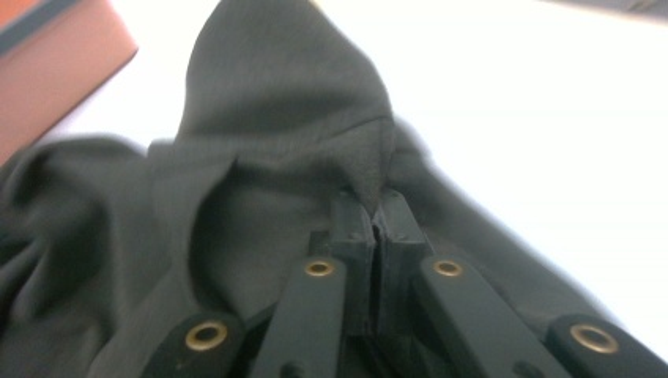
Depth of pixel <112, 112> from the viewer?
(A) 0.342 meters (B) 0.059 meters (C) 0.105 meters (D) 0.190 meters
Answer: (A)
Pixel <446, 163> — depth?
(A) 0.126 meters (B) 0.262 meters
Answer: (B)
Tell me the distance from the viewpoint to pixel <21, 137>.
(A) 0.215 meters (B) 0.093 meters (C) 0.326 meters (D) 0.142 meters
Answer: (C)
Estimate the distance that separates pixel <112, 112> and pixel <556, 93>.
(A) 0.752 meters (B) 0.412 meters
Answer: (B)
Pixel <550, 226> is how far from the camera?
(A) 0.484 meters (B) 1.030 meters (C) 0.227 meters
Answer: (C)
